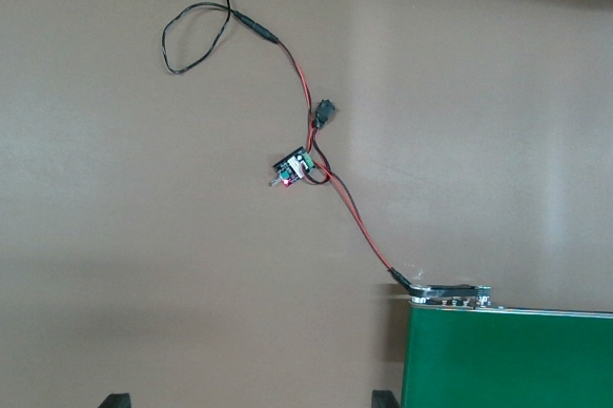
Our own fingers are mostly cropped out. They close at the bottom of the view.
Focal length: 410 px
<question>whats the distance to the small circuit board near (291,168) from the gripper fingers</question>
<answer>approx. 43.1 cm</answer>
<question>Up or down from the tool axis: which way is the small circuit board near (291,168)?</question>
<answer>up</answer>
